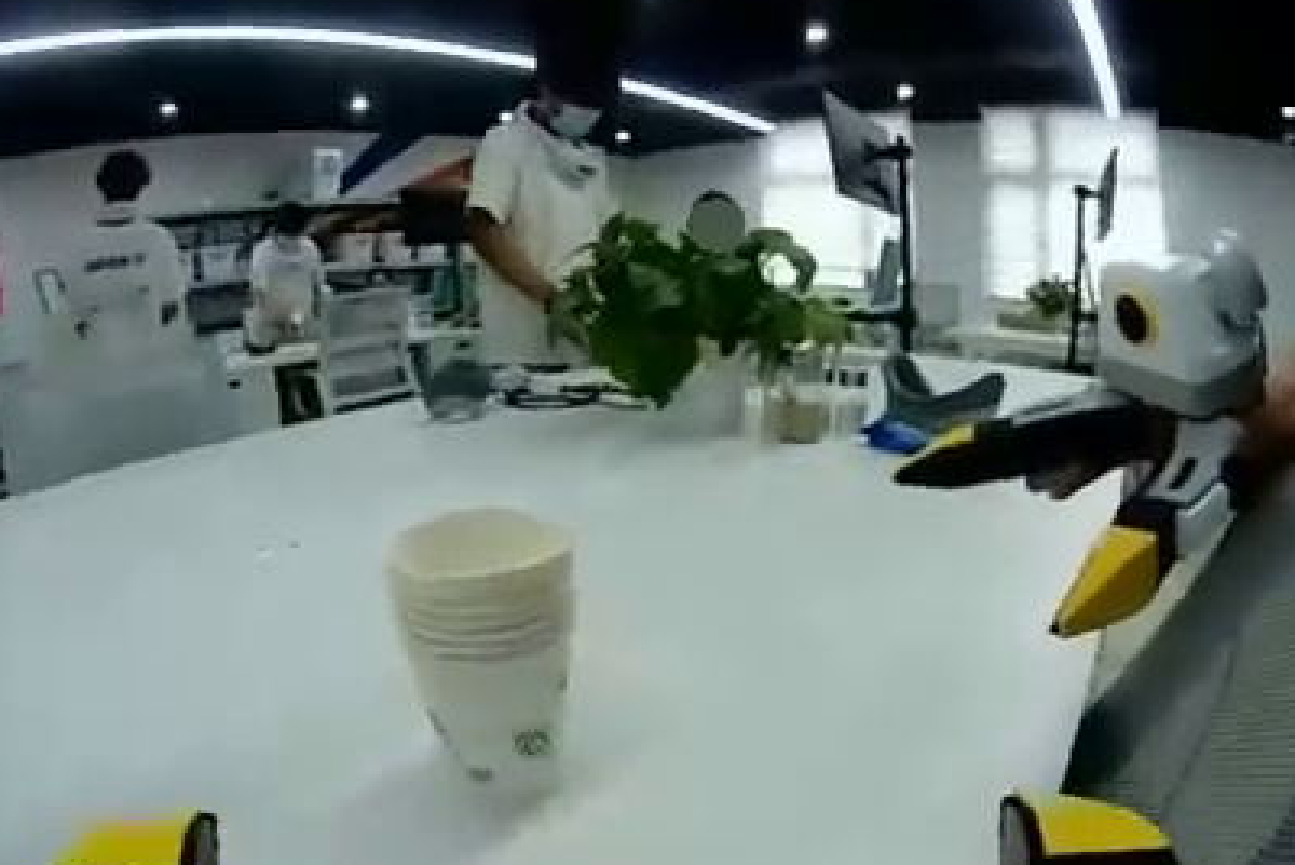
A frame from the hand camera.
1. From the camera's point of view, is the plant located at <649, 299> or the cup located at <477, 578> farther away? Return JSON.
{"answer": "plant"}
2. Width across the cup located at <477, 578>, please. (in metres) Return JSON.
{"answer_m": 0.06}
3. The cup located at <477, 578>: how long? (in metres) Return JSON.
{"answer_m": 0.12}
